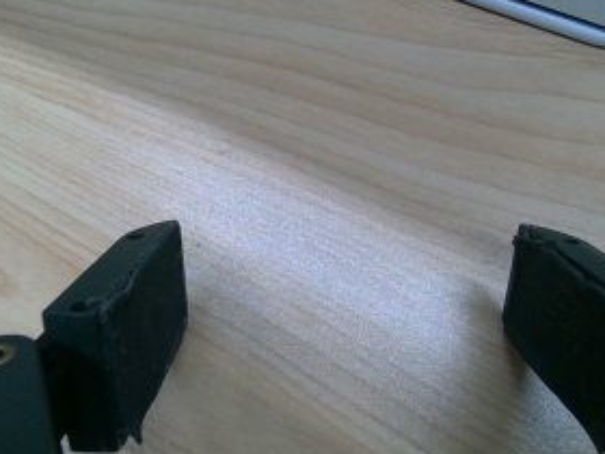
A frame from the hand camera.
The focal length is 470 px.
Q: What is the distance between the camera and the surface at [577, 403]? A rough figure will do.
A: ~7 centimeters
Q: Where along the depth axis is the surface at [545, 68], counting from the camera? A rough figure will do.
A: ~14 centimeters
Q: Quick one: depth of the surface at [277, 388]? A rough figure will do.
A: ~10 centimeters
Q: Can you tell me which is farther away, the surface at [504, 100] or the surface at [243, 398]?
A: The surface at [504, 100]
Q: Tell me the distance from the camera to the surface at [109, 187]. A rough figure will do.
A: ~12 centimeters
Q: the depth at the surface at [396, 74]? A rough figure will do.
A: ~14 centimeters
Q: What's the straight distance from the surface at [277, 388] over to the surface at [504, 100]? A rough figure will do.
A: ~10 centimeters
